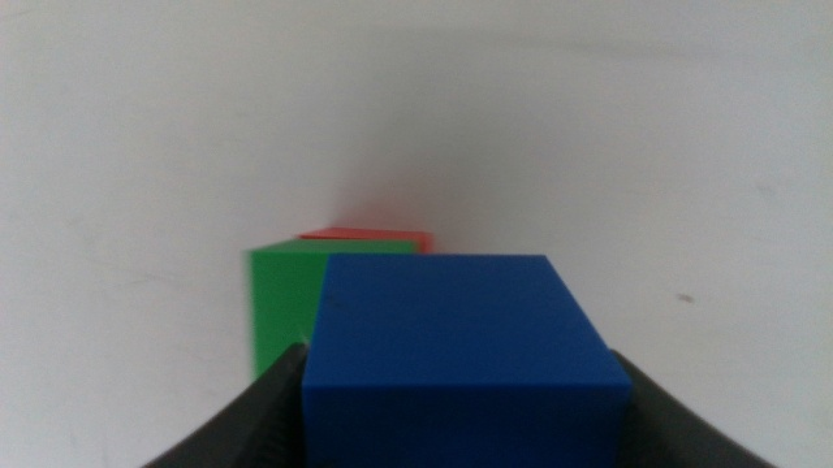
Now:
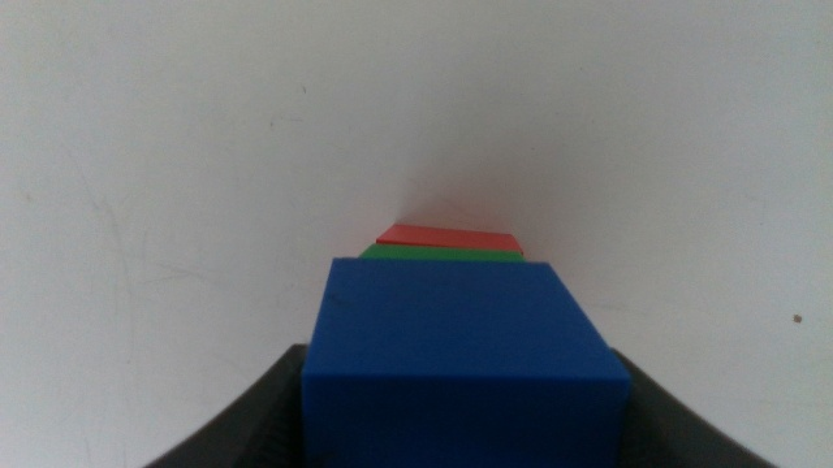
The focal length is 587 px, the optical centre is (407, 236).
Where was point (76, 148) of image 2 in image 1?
[53, 173]
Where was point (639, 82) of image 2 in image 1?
[535, 95]
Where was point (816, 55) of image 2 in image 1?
[691, 63]
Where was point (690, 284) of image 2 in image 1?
[589, 270]
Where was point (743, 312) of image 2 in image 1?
[638, 294]
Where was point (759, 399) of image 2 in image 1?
[658, 372]
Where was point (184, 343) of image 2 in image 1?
[150, 339]
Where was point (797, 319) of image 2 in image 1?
[687, 298]
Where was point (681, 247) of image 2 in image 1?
[580, 238]
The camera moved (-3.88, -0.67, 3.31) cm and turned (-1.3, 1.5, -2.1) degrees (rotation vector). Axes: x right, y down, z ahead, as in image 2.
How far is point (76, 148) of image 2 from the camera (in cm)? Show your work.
Same point in image 1: (53, 173)
Lens distortion: small
With the camera's turn undone = (53, 173) rotated by (1.3, -1.5, 2.1) degrees = (33, 145)
Parallax in x = 33 - 76 = -43 px
Pixels from centre = 33 - 407 = -374 px
Depth = (focal length · move right - pixels from centre · move ahead) / parallax = (587 · (-3.88) - (-374) · 3.31) / (-43) = (-2277.56 - (-1237.94)) / (-43) = -1039.62 / (-43) = 24.2 cm
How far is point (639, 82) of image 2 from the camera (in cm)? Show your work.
Same point in image 1: (535, 95)
Lens distortion: small
With the camera's turn undone = (535, 95) rotated by (1.3, -1.5, 2.1) degrees = (525, 86)
Parallax in x = 525 - 639 = -114 px
Pixels from centre = 525 - 407 = 118 px
Depth = (focal length · move right - pixels from centre · move ahead) / parallax = (587 · (-3.88) - 118 · 3.31) / (-114) = (-2277.56 - 390.58) / (-114) = -2668.14 / (-114) = 23.4 cm
